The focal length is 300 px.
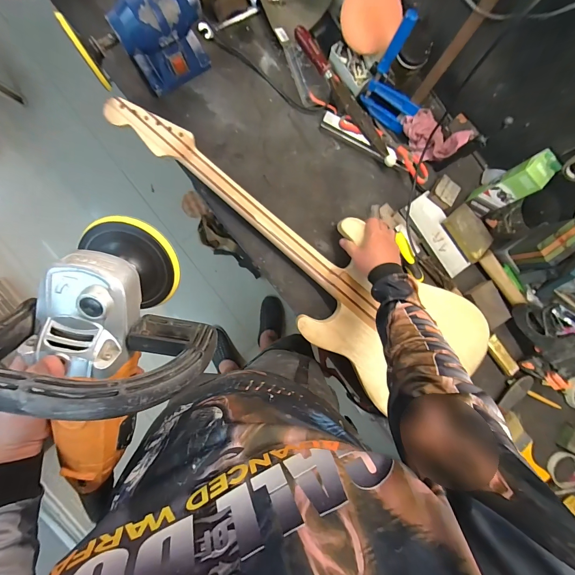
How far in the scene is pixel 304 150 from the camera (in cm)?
68.8

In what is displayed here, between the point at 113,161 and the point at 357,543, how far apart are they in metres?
1.62

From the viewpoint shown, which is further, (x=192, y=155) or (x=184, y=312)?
(x=184, y=312)

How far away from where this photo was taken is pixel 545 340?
68.3 cm

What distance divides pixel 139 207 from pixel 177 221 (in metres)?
0.19

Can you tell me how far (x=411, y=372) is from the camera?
16.46 inches

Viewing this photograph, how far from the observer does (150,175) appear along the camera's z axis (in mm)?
1381

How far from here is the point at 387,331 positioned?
1.674ft

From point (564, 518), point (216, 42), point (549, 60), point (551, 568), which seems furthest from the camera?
point (216, 42)

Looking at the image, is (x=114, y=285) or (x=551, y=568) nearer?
(x=551, y=568)

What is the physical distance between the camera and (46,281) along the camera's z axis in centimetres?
27.4

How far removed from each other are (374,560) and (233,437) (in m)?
0.16

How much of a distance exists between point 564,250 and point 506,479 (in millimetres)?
586

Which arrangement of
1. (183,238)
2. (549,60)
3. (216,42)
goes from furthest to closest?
(183,238) → (216,42) → (549,60)

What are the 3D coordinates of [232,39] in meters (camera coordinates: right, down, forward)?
(-0.123, -0.557, 0.669)

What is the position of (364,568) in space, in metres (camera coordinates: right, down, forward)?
(0.046, 0.169, 0.179)

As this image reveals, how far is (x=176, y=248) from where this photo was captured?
1.41m

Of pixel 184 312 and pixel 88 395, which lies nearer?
pixel 88 395

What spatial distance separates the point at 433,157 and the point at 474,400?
549mm

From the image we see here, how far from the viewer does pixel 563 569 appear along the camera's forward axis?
0.541 ft

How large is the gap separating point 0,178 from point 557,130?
200.3cm

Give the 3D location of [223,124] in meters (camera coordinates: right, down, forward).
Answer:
(-0.146, -0.369, 0.674)

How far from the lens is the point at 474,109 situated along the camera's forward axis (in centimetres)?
64.6
